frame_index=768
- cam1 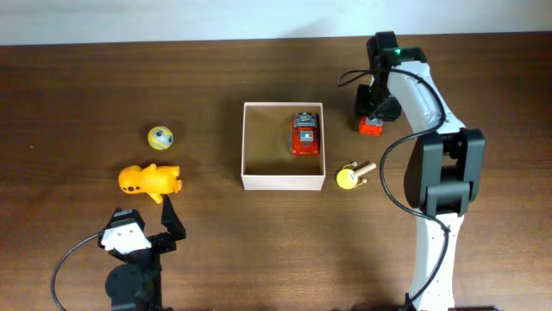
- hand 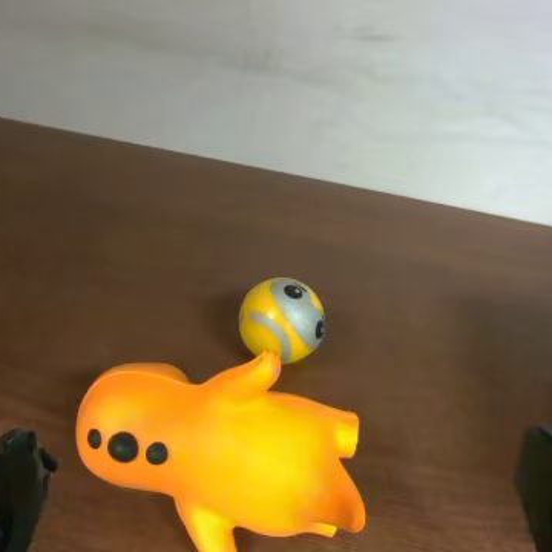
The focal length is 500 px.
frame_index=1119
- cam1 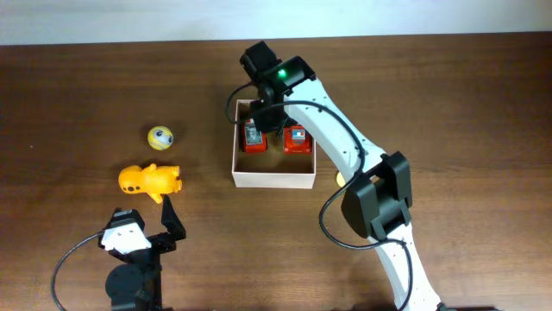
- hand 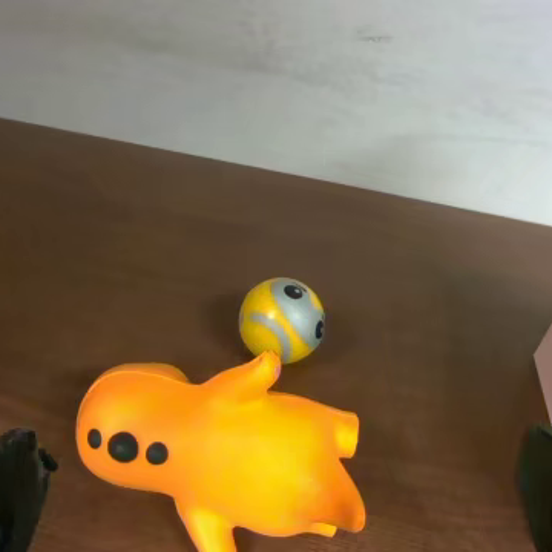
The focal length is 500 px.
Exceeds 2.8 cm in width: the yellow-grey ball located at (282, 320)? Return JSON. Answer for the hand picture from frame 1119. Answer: {"answer": true}
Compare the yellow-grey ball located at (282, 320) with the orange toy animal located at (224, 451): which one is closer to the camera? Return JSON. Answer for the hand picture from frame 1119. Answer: {"answer": "orange toy animal"}
